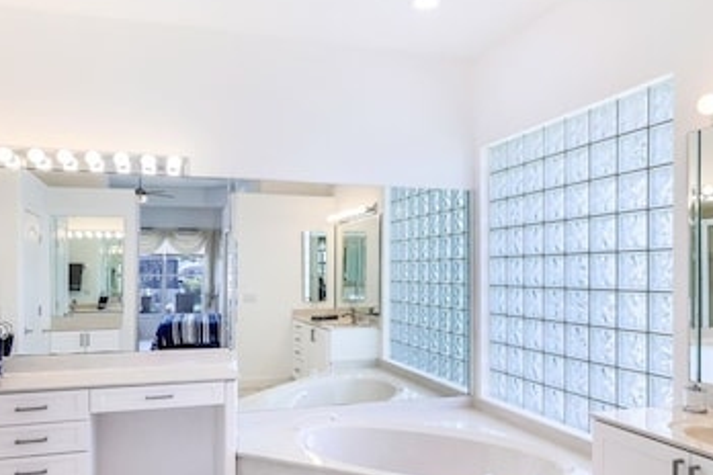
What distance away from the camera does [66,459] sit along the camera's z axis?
9.05ft

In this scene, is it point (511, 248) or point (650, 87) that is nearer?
point (650, 87)

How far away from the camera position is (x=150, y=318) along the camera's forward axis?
340 cm

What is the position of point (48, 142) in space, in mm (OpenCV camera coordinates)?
(-1637, -498, 3256)

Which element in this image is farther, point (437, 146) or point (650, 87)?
point (437, 146)

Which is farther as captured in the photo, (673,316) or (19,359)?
(19,359)

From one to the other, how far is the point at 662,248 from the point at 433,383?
1.77 metres

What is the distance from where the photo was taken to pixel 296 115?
3.68m

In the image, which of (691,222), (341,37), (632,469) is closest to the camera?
(632,469)

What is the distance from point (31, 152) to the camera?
317 cm

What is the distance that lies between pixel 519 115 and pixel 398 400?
6.15 feet

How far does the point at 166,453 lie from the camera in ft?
11.2

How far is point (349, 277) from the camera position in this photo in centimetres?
403

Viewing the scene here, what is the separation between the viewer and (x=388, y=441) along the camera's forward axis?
3.52 meters

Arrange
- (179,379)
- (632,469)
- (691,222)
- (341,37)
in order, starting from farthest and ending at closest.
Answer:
(341,37)
(179,379)
(691,222)
(632,469)

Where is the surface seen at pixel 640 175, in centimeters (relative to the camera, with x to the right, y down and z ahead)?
(130, -28, 289)

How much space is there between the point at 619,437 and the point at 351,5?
93.4 inches

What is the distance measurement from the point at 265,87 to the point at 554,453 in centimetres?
255

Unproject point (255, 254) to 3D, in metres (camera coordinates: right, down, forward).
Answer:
(-0.61, 0.11, 3.67)

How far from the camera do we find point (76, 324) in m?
3.28

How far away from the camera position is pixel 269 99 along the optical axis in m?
3.63

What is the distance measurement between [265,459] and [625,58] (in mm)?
2528

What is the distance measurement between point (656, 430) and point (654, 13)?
5.69 feet
